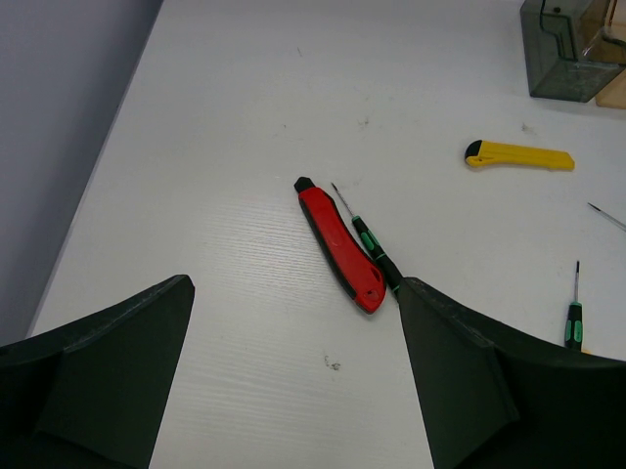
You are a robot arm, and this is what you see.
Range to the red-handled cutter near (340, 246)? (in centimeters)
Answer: Around 36.2 cm.
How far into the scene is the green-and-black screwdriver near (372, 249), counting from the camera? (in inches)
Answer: Somewhere near 14.6 in.
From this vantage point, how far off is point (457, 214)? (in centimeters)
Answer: Its depth is about 40.4 cm.
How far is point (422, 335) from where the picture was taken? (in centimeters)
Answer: 12.2 cm from the camera.
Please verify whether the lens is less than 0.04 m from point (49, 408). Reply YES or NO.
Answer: NO
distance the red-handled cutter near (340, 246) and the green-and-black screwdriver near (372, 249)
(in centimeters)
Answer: It's about 3.2 cm.
